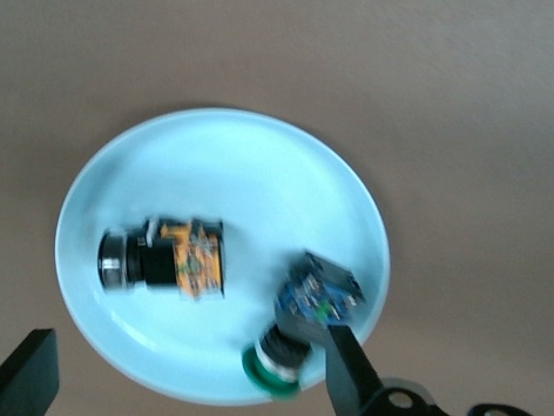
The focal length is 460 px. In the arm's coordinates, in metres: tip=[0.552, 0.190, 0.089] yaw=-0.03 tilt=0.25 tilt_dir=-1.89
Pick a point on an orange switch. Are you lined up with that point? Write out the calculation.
Orange switch: pixel (171, 257)
Where the gripper would land: (214, 228)
Error right in the image ≈ -0.022 m
Error up in the image ≈ -0.011 m
Image right, in the arm's axes = (cos(yaw), sin(yaw)) = (cos(-0.03), sin(-0.03)) = (1.000, -0.030)
Image up, in the arm's axes = (-sin(yaw), cos(yaw)) = (0.030, 1.000)
Move = error right × image right + error up × image up = -0.022 × (1.000, -0.030) + (-0.011) × (0.030, 1.000) = (-0.022, -0.010) m
New position = tip + move = (0.552, 0.190) + (-0.022, -0.010) = (0.530, 0.180) m
Length of the move = √((-0.022)² + (-0.010)²) = 0.024 m
Lined up (within 0.02 m)? 0.024 ≥ 0.02, so no
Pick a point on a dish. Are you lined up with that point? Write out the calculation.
Dish: pixel (220, 169)
Where the gripper would land: (214, 228)
Error right in the image ≈ 0.002 m
Error up in the image ≈ 0.029 m
Image right, in the arm's axes = (cos(yaw), sin(yaw)) = (cos(-0.03), sin(-0.03)) = (1.000, -0.030)
Image up, in the arm's axes = (-sin(yaw), cos(yaw)) = (0.030, 1.000)
Move = error right × image right + error up × image up = 0.002 × (1.000, -0.030) + 0.029 × (0.030, 1.000) = (0.003, 0.029) m
New position = tip + move = (0.552, 0.190) + (0.003, 0.029) = (0.555, 0.219) m
Length of the move = √(0.003² + 0.029²) = 0.029 m
Lined up (within 0.02 m)? 0.029 ≥ 0.02, so no
